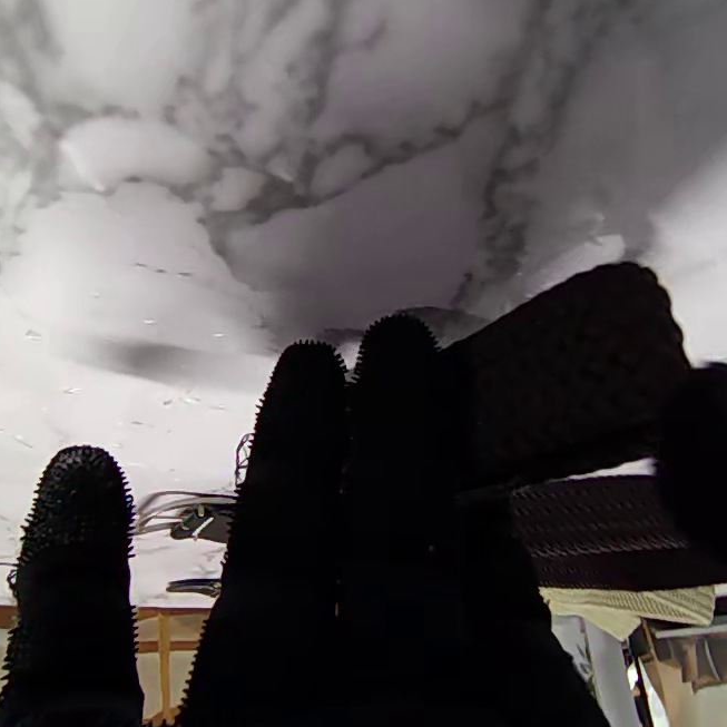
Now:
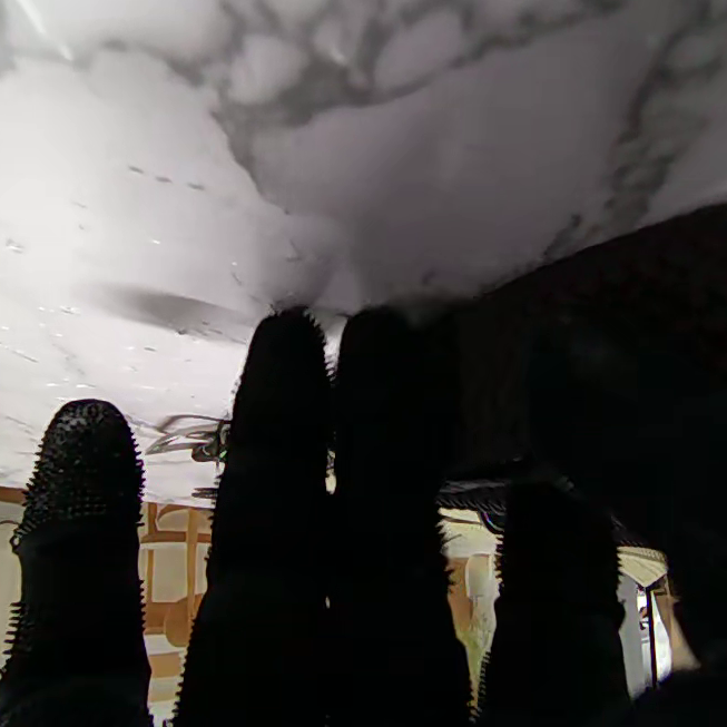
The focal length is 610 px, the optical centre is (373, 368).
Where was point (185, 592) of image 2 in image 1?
[160, 707]
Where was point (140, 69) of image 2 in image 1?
[150, 193]
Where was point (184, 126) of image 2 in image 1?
[177, 230]
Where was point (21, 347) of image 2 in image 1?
[20, 433]
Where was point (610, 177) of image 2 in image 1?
[485, 243]
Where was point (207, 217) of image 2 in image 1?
[192, 298]
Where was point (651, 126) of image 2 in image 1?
[503, 205]
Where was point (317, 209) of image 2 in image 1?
[276, 285]
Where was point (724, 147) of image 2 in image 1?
[556, 215]
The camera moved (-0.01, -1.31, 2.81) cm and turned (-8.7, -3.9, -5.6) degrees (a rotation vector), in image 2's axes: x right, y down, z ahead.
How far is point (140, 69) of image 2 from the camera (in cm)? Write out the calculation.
In image 1: (150, 193)
Lens distortion: small
With the camera's turn undone = (150, 193) rotated by (8.7, 3.9, 5.6) degrees = (207, 72)
Disparity in x = 207 - 140 = 67 px
Pixels from centre = 207 - 373 = -166 px
Depth = (focal length * move right - pixels from centre * move ahead) / disparity = (610 * (-0.01) - (-166) * 2.81) / 67 = (-6.1 - (-466.46)) / 67 = 460.36 / 67 = 6.9 cm
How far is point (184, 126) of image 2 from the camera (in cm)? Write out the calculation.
In image 1: (177, 230)
Lens distortion: small
With the camera's turn undone = (177, 230) rotated by (8.7, 3.9, 5.6) degrees = (233, 115)
Disparity in x = 233 - 184 = 49 px
Pixels from centre = 233 - 373 = -140 px
Depth = (focal length * move right - pixels from centre * move ahead) / disparity = (610 * (-0.01) - (-140) * 2.81) / 49 = (-6.1 - (-393.4)) / 49 = 387.3 / 49 = 7.9 cm
